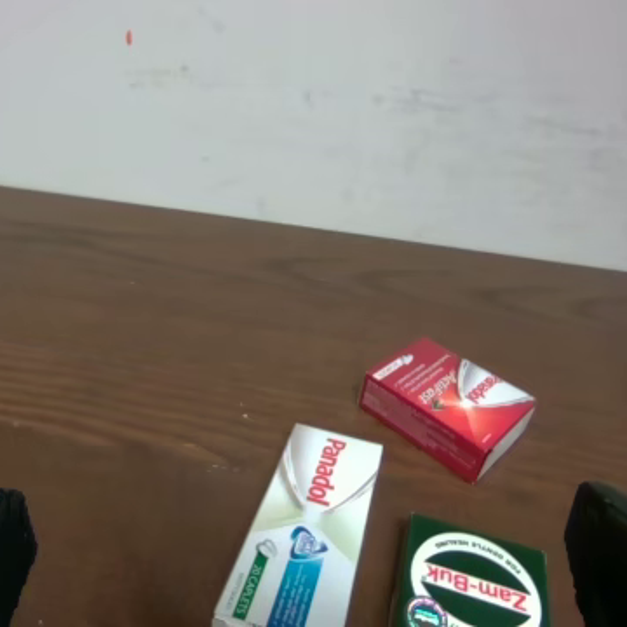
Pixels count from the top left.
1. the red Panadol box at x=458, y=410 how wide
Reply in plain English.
It's about 88 millimetres across.
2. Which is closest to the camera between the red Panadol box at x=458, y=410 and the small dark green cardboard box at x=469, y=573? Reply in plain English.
The small dark green cardboard box sits closer.
